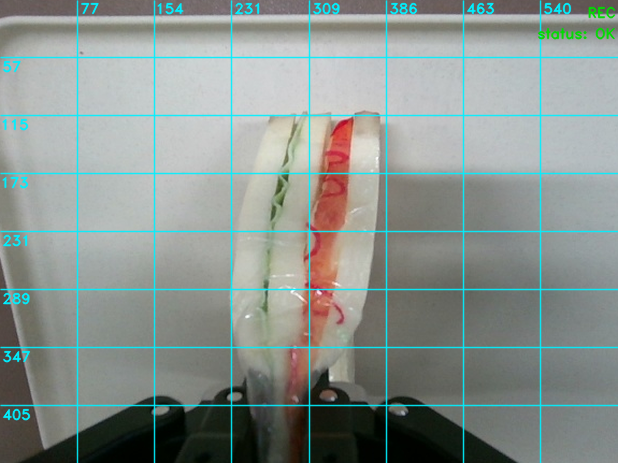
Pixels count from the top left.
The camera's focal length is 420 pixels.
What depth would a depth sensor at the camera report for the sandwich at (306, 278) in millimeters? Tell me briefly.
About 133 millimetres from the camera.
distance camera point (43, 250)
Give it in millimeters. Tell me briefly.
That's 234 millimetres.
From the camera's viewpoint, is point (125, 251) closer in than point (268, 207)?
No.
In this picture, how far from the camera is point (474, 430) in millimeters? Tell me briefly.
The depth is 239 millimetres.
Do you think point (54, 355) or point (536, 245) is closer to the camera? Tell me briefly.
Point (536, 245), I think.
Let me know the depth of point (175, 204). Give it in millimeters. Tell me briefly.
Roughly 220 millimetres.
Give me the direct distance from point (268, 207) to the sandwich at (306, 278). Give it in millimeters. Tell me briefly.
About 30 millimetres.
